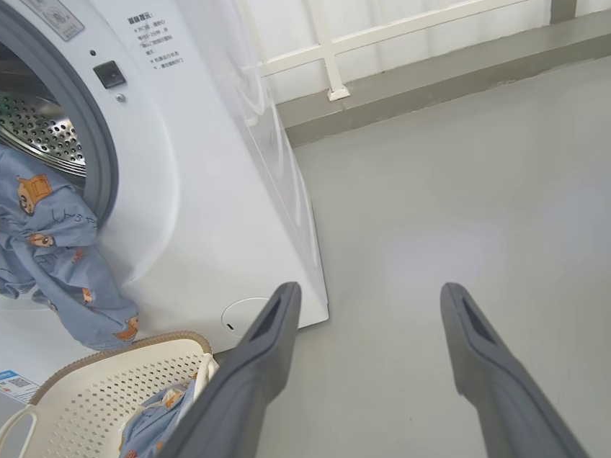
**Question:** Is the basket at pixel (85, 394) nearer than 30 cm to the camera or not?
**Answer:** no

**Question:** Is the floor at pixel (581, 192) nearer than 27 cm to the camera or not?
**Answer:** no

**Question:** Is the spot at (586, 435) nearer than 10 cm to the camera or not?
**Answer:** no

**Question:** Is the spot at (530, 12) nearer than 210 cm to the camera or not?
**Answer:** yes

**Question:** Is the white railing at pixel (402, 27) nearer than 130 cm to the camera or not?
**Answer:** yes

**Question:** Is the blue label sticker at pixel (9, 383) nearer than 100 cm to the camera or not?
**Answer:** yes

